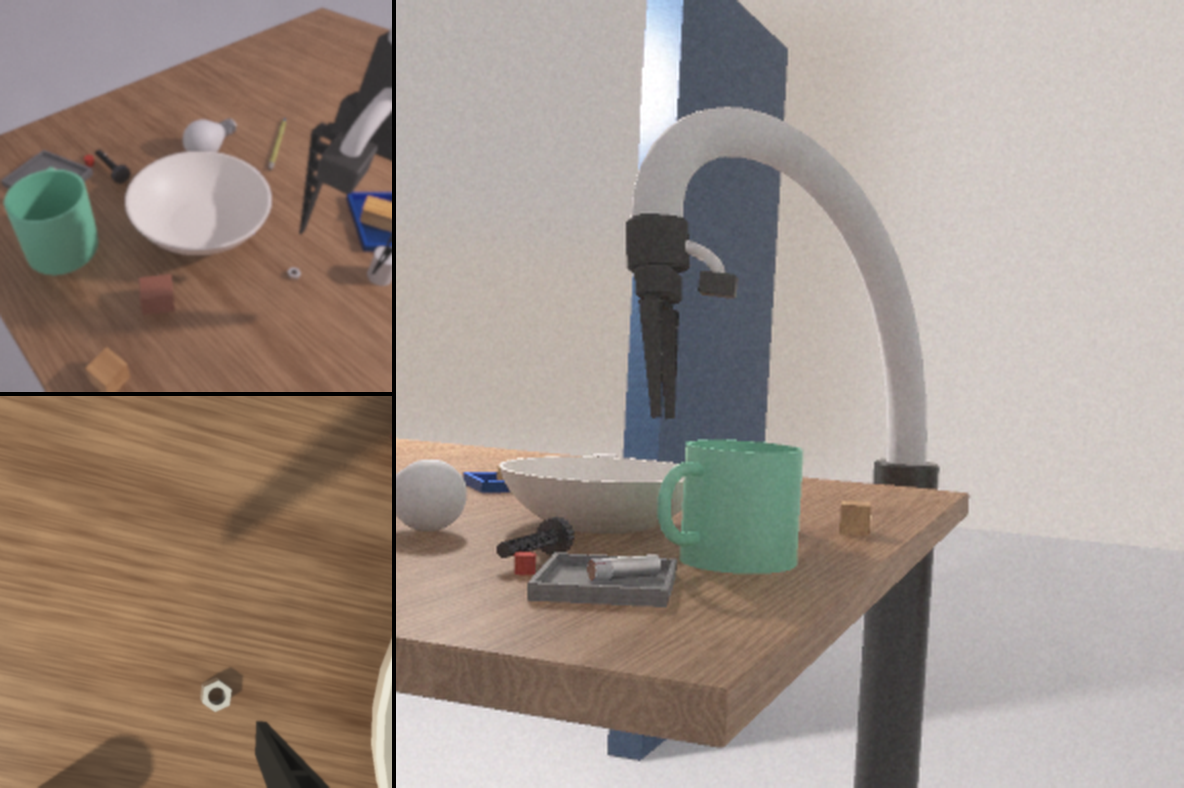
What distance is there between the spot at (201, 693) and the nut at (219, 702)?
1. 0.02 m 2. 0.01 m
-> 2
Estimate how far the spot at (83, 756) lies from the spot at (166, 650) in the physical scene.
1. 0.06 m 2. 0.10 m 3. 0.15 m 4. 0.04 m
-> 1
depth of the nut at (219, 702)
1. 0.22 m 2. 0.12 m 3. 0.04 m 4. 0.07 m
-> 1
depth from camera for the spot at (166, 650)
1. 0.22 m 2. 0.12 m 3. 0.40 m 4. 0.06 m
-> 1
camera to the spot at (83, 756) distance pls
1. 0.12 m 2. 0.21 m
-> 2
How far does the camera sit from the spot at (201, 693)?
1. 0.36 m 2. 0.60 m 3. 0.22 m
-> 3
